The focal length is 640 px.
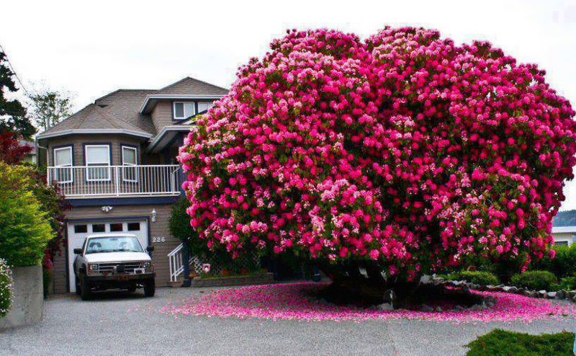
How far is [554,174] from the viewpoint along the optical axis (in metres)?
12.1

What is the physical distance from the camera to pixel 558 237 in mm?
35250

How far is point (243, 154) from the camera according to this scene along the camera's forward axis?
479 inches

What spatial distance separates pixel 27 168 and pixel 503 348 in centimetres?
913

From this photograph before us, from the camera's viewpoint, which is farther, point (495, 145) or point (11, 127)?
point (11, 127)

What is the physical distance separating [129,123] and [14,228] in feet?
51.9

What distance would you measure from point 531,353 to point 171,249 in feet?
56.4

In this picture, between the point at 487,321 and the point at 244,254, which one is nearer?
the point at 487,321

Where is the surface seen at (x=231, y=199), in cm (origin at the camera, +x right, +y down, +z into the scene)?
(-107, 42, 1208)

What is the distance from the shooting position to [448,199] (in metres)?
11.5

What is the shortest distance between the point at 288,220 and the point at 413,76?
363 cm

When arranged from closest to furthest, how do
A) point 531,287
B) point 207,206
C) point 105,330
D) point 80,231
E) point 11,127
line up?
point 105,330, point 207,206, point 531,287, point 80,231, point 11,127

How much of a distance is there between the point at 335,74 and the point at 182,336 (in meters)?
5.67

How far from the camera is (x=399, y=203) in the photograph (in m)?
12.3

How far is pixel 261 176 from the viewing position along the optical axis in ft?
37.9

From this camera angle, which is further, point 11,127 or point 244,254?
point 11,127

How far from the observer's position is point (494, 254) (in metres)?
11.0

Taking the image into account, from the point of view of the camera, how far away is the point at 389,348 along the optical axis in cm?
810

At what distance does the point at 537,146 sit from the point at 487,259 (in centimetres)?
227

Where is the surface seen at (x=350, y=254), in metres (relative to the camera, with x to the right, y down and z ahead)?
(1.08, 1.32, 11.02)

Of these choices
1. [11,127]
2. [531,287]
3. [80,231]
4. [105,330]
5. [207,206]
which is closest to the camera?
[105,330]

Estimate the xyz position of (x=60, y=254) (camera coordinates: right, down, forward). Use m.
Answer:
(-7.61, 2.54, 21.22)

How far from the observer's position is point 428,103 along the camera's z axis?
11.8 m
